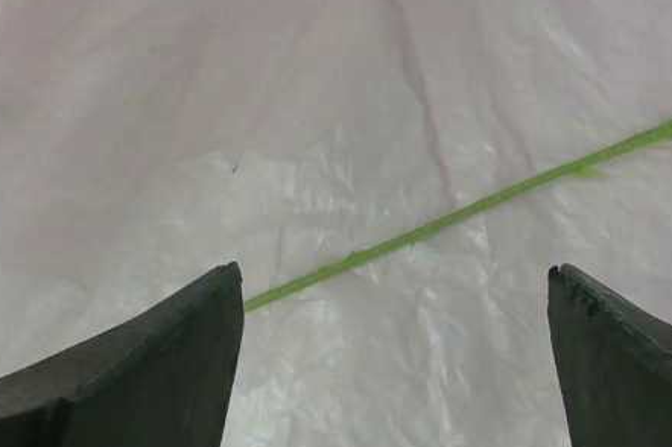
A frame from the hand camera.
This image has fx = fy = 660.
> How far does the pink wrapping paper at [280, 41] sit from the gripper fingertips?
9.2 in
